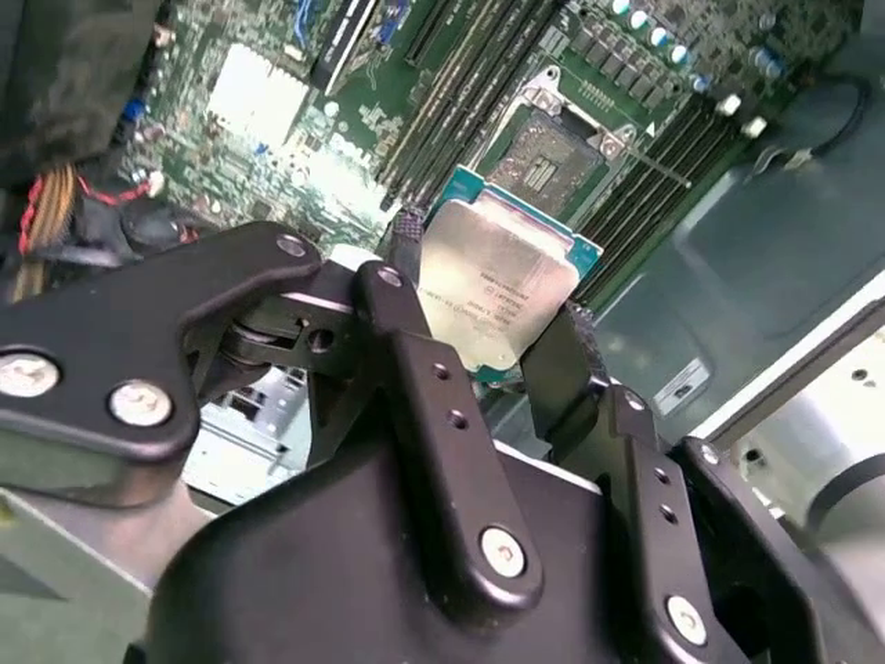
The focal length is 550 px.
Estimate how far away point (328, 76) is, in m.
0.24
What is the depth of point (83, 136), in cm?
26.9
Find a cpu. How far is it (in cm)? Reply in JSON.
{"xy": [510, 267], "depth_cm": 14.4}
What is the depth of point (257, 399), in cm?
35.4
